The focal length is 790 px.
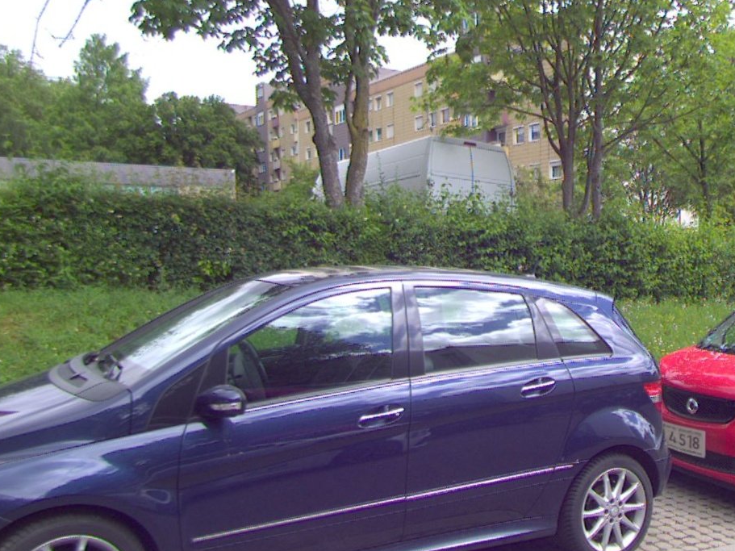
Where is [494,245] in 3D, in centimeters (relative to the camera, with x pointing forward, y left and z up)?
(1184, -193, 44)

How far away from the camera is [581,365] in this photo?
428 centimetres

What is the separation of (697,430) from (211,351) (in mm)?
3538

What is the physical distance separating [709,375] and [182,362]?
378cm

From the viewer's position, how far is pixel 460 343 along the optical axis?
5.34 meters

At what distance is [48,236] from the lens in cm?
929

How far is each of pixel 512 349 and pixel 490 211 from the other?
24.3 feet

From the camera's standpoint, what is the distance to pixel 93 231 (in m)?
9.32

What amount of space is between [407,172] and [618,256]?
382 cm

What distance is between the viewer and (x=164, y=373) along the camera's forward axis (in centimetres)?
351

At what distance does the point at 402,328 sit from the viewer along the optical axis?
3989mm

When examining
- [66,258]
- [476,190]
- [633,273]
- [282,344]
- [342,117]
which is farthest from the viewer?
[633,273]

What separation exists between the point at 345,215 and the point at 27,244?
3.67 m

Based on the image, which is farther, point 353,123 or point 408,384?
point 353,123

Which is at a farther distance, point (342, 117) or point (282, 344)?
point (342, 117)

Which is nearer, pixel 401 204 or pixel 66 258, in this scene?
pixel 66 258

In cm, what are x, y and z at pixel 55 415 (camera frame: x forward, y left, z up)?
(341, 124, -55)

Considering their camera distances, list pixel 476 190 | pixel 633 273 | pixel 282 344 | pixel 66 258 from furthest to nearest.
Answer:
pixel 633 273, pixel 476 190, pixel 66 258, pixel 282 344

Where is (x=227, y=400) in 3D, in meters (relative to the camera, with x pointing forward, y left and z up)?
(3.39, 0.56, -0.50)

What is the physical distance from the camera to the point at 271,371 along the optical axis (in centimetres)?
510

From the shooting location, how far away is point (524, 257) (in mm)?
12245

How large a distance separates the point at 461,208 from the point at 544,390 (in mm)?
7769

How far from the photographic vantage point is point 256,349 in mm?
5093
